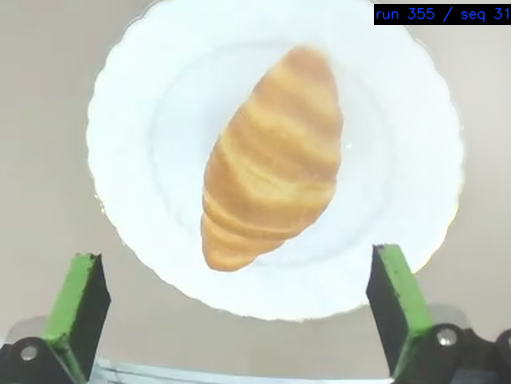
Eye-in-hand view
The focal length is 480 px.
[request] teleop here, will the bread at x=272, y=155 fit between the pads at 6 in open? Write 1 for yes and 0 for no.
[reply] 1
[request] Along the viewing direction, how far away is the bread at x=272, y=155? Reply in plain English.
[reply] It's roughly 9.2 in from the lens.
